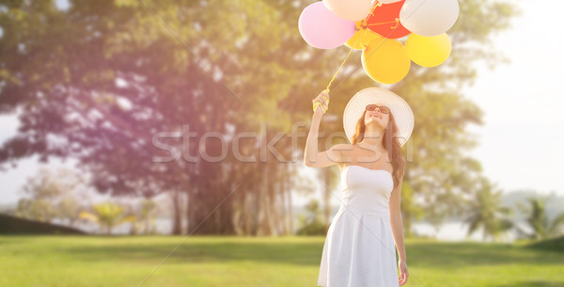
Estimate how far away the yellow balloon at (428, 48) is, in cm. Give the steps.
Edges: (405, 47), (452, 47)
Physical size ≈ 31.0 cm
Size in pixels = 452 - 405 = 47 px
Focal length ≈ 480 px
Distance from the camera = focal length × physical size / size in pixels = 480 × 31.0 / 47 = 316.6 cm
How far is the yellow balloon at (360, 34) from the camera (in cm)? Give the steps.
Edges: (363, 22), (345, 45)
Physical size ≈ 19.0 cm
Size in pixels = √((363 - 345)² + (45 - 22)²) = 29 px
Distance from the camera = focal length × physical size / size in pixels = 480 × 19.0 / 29 = 314.5 cm
